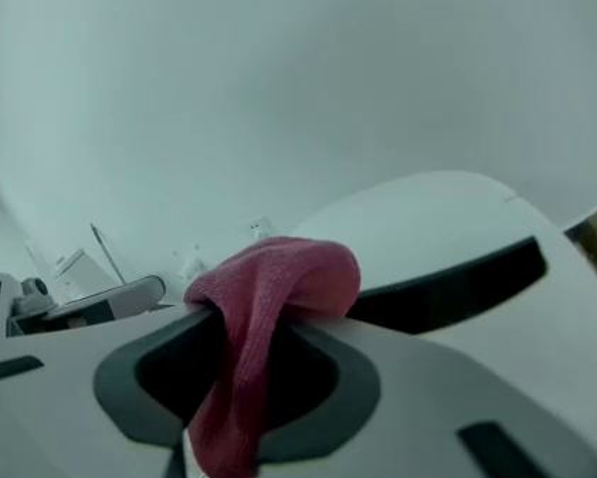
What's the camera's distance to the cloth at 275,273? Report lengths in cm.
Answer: 10
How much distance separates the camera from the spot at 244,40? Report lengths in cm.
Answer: 28
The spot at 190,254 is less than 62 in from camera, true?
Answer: Yes.
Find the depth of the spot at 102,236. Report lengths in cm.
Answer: 79
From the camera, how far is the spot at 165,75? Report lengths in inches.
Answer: 13
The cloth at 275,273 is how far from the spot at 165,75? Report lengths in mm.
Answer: 514
